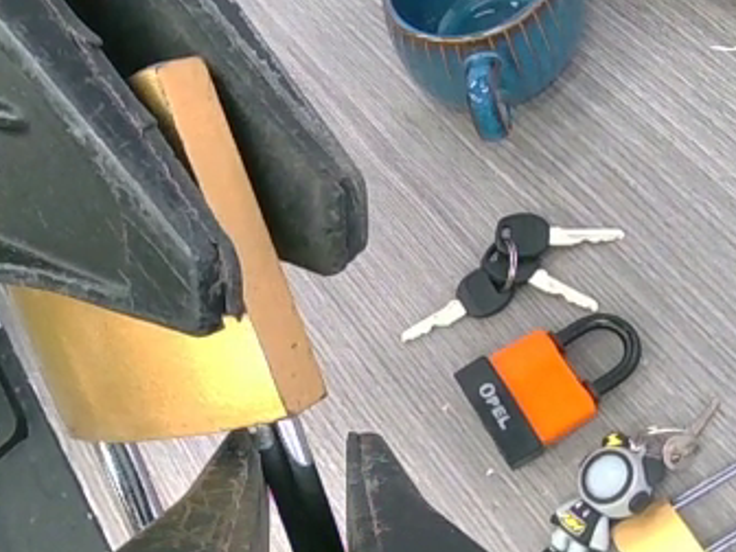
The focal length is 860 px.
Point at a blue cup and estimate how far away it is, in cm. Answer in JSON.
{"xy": [485, 3], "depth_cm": 40.2}
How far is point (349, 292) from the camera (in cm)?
40.9
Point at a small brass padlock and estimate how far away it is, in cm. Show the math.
Pixel: (656, 539)
Edges: (697, 484), (729, 546)
Size in pixels = √((729 − 697)² + (546 − 484)²) = 70 px
Physical size ≈ 2.5 cm
Distance from the camera = focal length × physical size / size in pixels = 860 × 2.5 / 70 = 30.7 cm
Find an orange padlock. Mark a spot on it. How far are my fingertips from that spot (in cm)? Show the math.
Where the fingertips would meet: at (309, 450), depth ≈ 14.9 cm
Orange padlock: at (529, 397), depth ≈ 34.1 cm
Ahead = object depth − fingertip depth = 34.1 − 14.9 = 19.2 cm
Right of the fingertips ≈ 8.4 cm
Down from the fingertips ≈ 0.2 cm
Distance = √(ahead² + right² + down²) = √(19.2² + 8.4² + 0.2²) = 21.0 cm
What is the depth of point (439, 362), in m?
0.38
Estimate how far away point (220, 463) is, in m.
0.12
